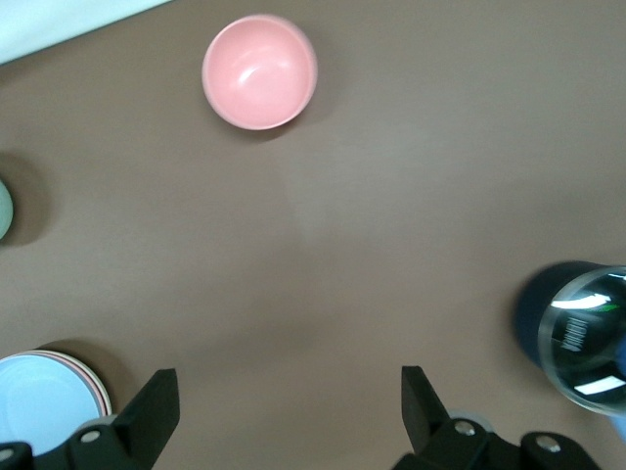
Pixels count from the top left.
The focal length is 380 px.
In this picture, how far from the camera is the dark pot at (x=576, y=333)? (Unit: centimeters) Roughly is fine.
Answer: 44
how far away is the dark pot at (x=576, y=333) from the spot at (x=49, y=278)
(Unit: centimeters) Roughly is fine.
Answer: 71
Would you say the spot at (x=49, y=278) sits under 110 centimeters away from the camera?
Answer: yep
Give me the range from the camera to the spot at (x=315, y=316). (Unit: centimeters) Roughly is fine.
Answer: 53
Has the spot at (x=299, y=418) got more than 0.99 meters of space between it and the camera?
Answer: nope
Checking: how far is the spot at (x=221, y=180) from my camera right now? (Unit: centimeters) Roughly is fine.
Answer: 52
